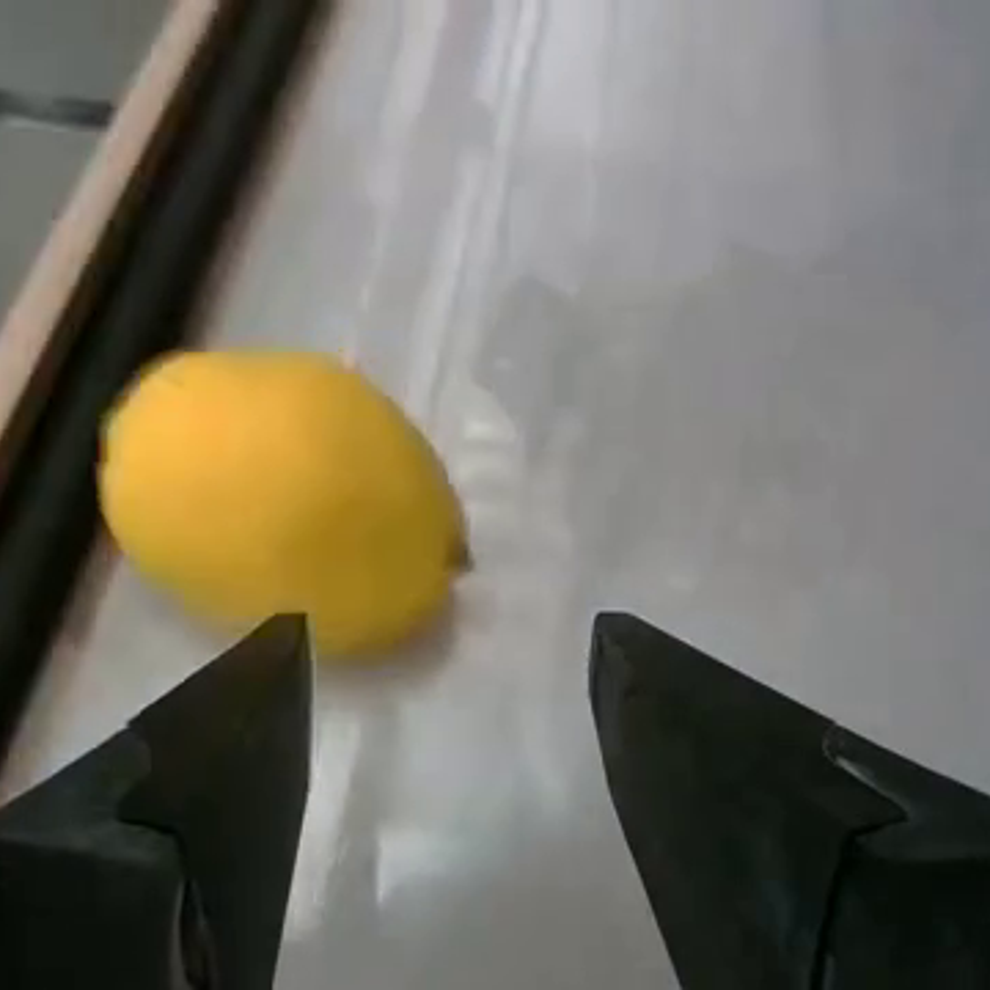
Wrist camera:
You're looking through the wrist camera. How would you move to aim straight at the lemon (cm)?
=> 2.4 cm to the left and 0.8 cm up in the gripper's own frame.
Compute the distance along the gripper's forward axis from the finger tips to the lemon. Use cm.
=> 3.5 cm along the approach axis.
